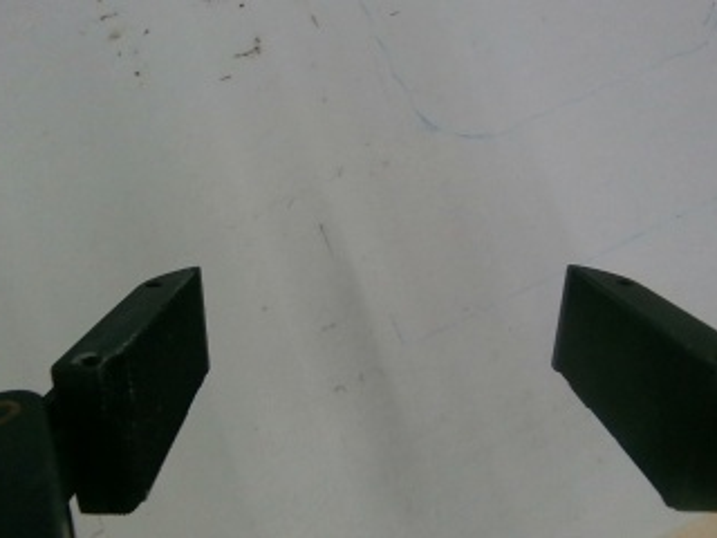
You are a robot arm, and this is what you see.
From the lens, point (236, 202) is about 8.7 in away.
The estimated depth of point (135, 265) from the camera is 8.4 in.
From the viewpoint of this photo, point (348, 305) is 8.7 in away.
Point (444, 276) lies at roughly 8.9 in from the camera.
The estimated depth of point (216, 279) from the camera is 8.5 in.
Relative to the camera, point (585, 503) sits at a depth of 8.6 in.
